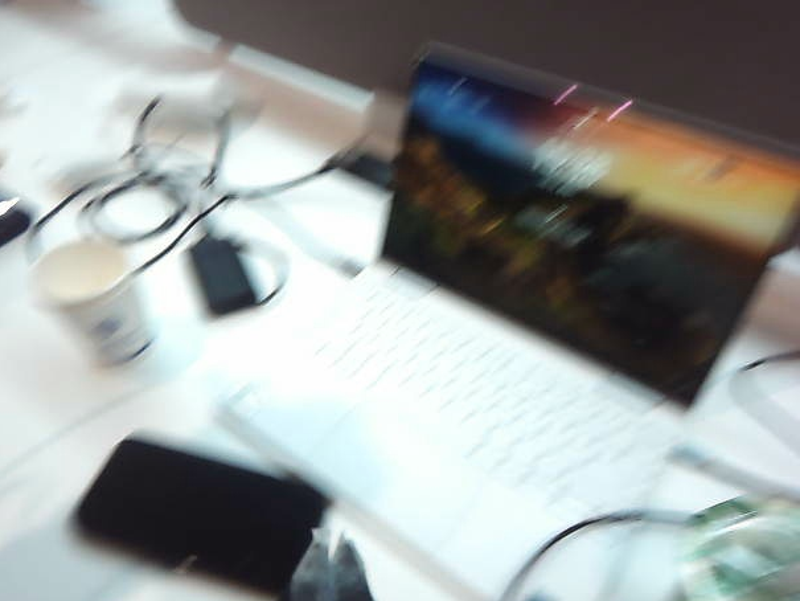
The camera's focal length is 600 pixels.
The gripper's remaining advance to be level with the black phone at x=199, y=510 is 218mm.
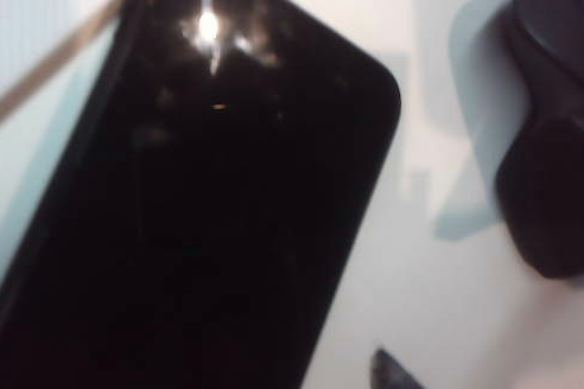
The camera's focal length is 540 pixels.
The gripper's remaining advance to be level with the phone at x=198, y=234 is 41mm.
